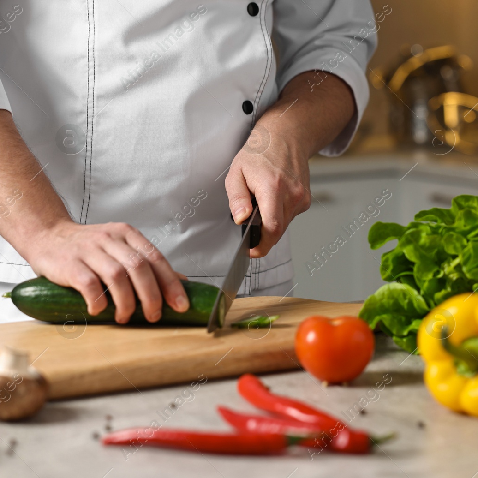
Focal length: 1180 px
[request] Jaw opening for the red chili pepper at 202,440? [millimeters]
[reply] Around 15 mm across.
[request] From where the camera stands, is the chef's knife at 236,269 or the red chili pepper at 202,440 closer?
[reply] The red chili pepper is closest.
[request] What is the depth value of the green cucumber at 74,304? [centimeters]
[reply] I'd estimate 109.7 cm.
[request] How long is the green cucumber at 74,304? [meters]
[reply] Looks like 0.195 m.
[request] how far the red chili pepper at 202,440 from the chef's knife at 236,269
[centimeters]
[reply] Somewhere around 28.6 cm.
